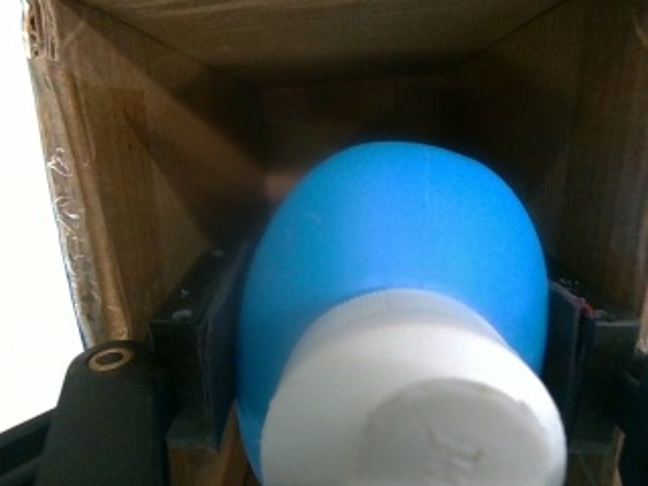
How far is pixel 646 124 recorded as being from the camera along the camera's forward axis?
0.07 metres

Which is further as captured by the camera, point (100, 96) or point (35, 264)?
point (35, 264)

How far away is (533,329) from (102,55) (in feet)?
0.29

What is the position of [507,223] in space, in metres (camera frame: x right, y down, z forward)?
(0.032, -0.003, 0.076)

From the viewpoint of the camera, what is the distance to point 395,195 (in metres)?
0.07

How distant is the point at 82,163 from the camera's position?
7.2 cm

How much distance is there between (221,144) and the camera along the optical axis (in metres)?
0.14

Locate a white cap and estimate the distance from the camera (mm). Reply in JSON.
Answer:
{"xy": [416, 406], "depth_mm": 49}

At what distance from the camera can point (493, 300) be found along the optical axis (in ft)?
0.23

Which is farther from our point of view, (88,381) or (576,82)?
(576,82)

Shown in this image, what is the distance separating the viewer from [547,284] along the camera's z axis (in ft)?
0.26

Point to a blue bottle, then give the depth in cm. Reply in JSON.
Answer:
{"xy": [395, 231], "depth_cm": 7.2}

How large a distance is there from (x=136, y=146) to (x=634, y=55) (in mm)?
92

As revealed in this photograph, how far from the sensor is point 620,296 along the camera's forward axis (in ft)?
0.22

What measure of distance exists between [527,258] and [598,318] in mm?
15

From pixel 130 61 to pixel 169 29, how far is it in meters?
0.01

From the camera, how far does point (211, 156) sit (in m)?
0.13

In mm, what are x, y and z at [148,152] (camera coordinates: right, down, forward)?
(-38, -19, 95)
